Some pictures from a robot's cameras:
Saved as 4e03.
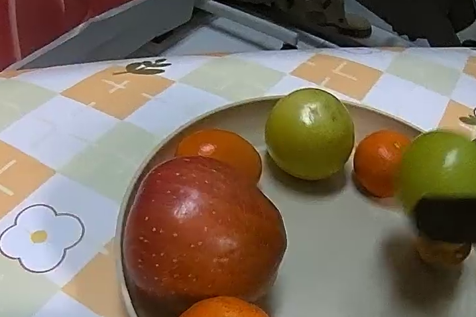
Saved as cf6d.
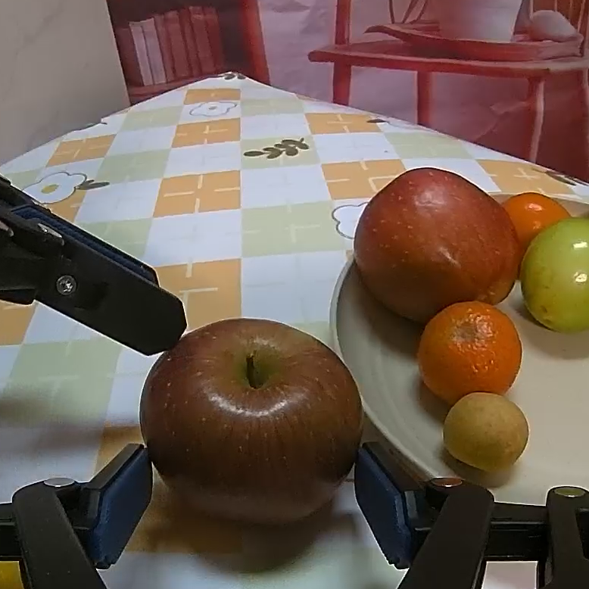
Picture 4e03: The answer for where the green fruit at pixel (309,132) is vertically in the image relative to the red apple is up.
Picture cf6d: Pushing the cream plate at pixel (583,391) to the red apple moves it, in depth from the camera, closer
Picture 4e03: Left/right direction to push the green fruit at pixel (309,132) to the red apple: left.
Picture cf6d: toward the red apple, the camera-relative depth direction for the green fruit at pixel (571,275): closer
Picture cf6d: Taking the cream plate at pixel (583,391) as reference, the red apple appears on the left side in the photo.
